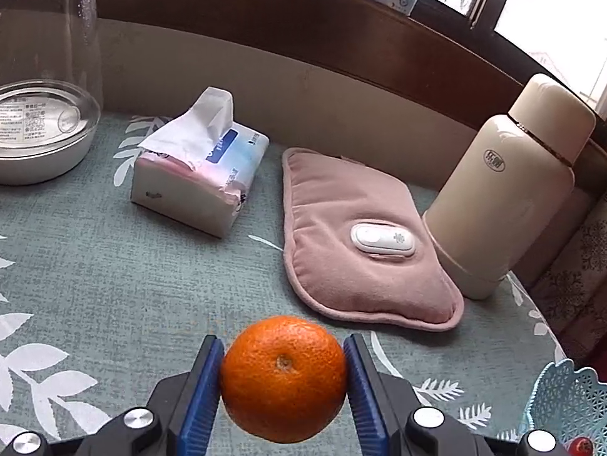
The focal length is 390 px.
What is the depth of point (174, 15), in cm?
40.3
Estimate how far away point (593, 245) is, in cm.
73.0
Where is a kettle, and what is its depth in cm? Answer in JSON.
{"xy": [28, 82], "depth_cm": 26.1}
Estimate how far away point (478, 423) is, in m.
0.261
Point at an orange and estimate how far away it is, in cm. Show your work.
Pixel: (285, 365)
Edge pixels: (225, 357), (343, 400)
Span in pixels = sqrt((343 - 225)^2 + (400 - 357)^2) = 126 px
Actual span: about 3.6 cm
Distance from the camera = focal length * actual span / span in pixels = 390 * 3.6 / 126 = 11.1 cm
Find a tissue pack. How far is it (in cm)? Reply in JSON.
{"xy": [194, 170], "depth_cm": 29.6}
